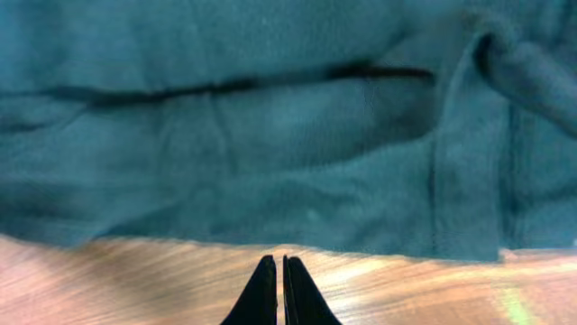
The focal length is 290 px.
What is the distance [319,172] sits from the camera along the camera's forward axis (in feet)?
0.480

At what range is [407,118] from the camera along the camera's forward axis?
0.434 feet

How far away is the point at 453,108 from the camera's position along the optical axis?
0.125 m

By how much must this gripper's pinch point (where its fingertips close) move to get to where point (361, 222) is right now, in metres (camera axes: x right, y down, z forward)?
(0.039, -0.003, 0.058)

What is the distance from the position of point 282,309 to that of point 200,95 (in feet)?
0.496

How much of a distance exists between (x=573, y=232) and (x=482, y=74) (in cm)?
8.1

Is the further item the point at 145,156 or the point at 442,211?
the point at 145,156

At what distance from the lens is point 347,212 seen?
0.152 m

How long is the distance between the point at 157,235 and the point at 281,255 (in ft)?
0.274

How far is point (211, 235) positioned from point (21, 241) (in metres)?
0.175

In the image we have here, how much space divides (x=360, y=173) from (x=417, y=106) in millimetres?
40

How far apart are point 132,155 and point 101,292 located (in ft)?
0.505

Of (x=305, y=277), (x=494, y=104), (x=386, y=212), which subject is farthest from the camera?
(x=386, y=212)

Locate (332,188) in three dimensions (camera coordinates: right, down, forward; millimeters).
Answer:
(24, 14, 149)

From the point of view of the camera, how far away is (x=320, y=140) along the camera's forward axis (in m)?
0.143

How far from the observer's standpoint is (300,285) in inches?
2.77

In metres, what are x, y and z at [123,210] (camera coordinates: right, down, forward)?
(-0.103, 0.031, 0.185)

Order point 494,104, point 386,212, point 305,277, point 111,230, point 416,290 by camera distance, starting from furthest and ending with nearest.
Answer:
point 111,230, point 416,290, point 386,212, point 494,104, point 305,277

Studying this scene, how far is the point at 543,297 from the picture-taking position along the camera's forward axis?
15.4 centimetres

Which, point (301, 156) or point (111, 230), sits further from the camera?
point (111, 230)

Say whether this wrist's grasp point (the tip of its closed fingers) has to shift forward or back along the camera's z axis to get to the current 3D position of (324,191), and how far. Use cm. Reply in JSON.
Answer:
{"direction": "forward", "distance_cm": 5.5}

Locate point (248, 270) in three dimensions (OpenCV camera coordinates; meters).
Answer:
(-0.025, 0.072, 0.192)

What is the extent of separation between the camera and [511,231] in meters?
0.134

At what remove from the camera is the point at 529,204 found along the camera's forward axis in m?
0.129

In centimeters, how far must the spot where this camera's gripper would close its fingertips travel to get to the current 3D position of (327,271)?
9.2

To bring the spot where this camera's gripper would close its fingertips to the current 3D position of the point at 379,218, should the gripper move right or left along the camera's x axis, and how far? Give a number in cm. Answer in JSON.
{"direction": "right", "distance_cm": 4.8}

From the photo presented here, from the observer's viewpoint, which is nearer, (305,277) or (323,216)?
(305,277)
